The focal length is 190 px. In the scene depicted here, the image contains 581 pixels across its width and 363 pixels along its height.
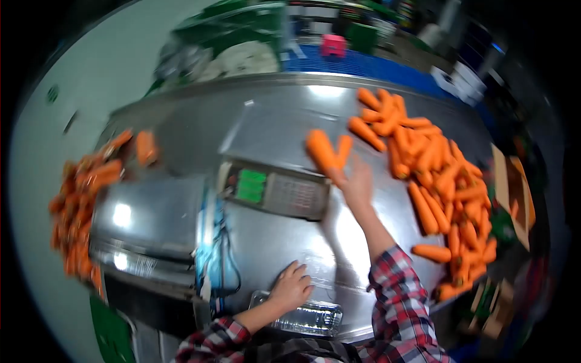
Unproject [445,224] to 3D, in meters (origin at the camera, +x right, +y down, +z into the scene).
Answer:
(0.534, 0.150, 0.482)

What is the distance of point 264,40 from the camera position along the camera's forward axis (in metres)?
1.54

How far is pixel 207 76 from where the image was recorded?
1.40 metres

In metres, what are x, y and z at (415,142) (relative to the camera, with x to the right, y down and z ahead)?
(0.475, -0.156, 0.607)

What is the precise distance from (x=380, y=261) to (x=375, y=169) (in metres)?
0.44

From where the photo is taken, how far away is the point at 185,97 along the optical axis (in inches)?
50.80

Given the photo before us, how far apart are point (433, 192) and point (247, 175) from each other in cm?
65.5

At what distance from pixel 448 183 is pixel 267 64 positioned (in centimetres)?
174.1

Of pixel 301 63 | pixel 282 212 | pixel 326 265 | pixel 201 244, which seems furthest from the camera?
pixel 301 63

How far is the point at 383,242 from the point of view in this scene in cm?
33.1

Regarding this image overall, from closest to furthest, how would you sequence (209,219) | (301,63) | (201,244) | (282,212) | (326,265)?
(201,244)
(209,219)
(326,265)
(282,212)
(301,63)

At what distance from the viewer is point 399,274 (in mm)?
270

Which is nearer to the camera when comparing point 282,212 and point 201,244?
point 201,244

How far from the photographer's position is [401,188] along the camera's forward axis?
0.61 metres

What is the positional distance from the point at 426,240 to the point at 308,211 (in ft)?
1.45

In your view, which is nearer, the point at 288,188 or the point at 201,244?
the point at 201,244

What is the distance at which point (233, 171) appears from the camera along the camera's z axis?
1.736 feet

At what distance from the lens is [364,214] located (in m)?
0.37

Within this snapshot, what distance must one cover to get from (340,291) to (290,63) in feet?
7.09

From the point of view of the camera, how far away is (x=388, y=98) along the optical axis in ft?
2.47

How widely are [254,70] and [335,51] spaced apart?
127.7 cm

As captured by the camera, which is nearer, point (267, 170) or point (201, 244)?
point (201, 244)

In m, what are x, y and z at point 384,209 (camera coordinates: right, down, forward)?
(0.346, 0.107, 0.649)
